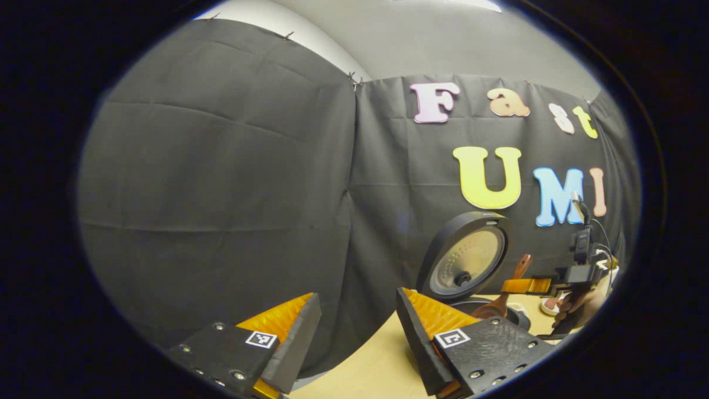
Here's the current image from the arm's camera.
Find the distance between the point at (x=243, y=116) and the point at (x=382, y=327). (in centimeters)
Measured in 3D, the distance from the point at (x=243, y=116) to the point at (x=382, y=327) is 91.4cm.
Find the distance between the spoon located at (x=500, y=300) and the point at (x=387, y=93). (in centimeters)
Measured in 3D, the distance from the spoon located at (x=500, y=300) to the point at (x=387, y=93) is 127.5cm.
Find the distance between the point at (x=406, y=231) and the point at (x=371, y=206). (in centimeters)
Measured in 3D, the distance from the point at (x=406, y=231) to the point at (x=371, y=206) is 22.3cm.
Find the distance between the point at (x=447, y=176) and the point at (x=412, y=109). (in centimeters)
Measured in 3D, the distance from the point at (x=447, y=176) to the point at (x=412, y=109) is 49.0cm.
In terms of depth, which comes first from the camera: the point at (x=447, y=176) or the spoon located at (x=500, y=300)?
Of the point at (x=447, y=176) and the spoon located at (x=500, y=300), the lower depth value goes to the spoon located at (x=500, y=300).
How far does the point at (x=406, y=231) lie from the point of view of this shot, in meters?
Seen from the camera, the point at (x=406, y=231) lies at a depth of 0.867m.
